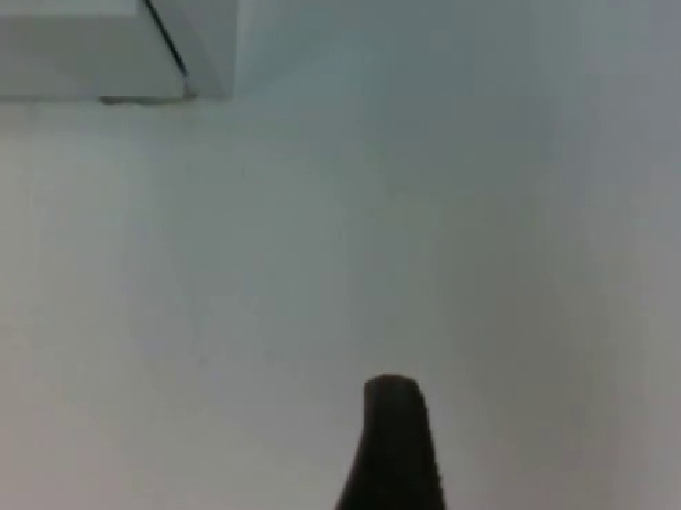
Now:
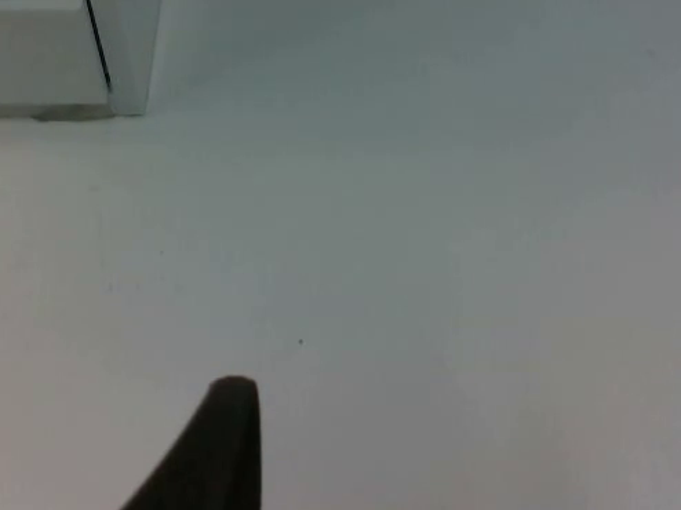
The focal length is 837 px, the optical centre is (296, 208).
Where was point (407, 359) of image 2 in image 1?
[557, 483]
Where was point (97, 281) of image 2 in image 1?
[180, 346]
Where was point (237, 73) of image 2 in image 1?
[347, 27]
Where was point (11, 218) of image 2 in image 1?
[79, 250]
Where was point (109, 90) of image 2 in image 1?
[185, 76]
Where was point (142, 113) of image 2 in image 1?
[227, 94]
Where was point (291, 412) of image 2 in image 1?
out of view
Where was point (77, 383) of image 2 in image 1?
[163, 488]
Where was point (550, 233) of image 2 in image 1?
out of view
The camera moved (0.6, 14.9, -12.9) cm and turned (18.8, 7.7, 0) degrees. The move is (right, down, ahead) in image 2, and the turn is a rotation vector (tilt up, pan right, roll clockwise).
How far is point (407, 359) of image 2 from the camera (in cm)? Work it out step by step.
Same point in image 1: (557, 483)
Lens distortion: small
Without the rotation = (557, 483) rotated by (-18.8, -7.7, 0) degrees = (473, 821)
Parallax in y = 821 - 359 = 462 px
Pixels from centre = 821 - 208 = 613 px
Depth = (focal length × move down - pixels from centre × move ahead) / parallax = (837 × 14.9 - 613 × (-12.9)) / 462 = (12471.3 - (-7907.7)) / 462 = 20379 / 462 = 44.1 cm
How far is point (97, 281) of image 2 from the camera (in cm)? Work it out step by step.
Same point in image 1: (180, 346)
Lens distortion: small
Without the rotation = (180, 346) rotated by (-18.8, -7.7, 0) degrees = (40, 666)
Parallax in y = 666 - 281 = 385 px
Pixels from centre = 666 - 208 = 458 px
Depth = (focal length × move down - pixels from centre × move ahead) / parallax = (837 × 14.9 - 458 × (-12.9)) / 385 = (12471.3 - (-5908.2)) / 385 = 18379.5 / 385 = 47.7 cm
